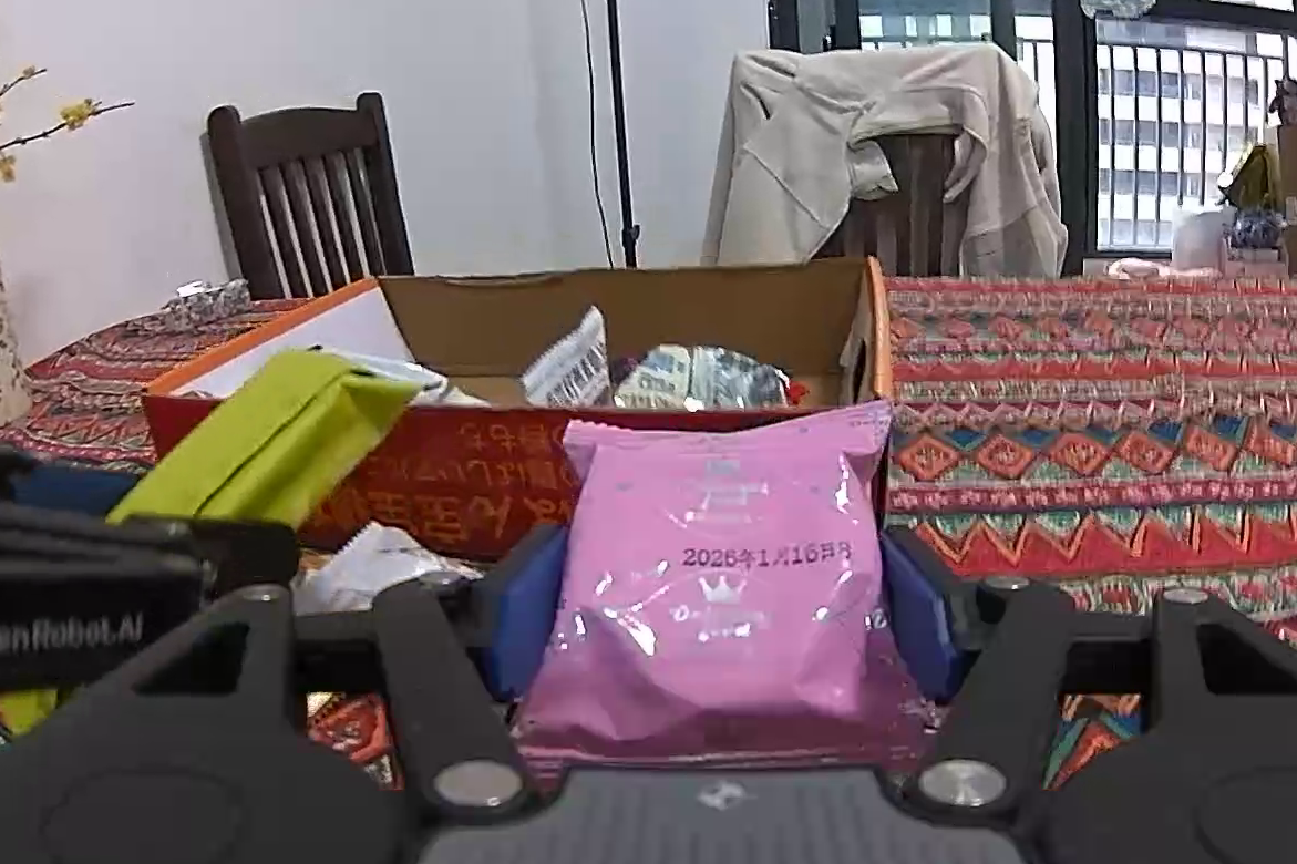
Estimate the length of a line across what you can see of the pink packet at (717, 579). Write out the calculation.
True size ≈ 5.0 cm
Opposite edges: (565, 571), (879, 589)
Size in the image = sqrt((879 - 565)^2 + (589 - 571)^2) = 315 px
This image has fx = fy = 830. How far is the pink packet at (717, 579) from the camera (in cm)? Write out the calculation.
Distance from the camera = focal length * true size / size in the image = 830 * 5.0 / 315 = 13.2 cm
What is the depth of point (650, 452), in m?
0.15
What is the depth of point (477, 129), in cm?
166.0
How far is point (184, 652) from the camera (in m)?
0.07
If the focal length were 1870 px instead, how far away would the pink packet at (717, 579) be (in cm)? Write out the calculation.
Distance from the camera = focal length * true size / size in the image = 1870 * 5.0 / 315 = 29.7 cm
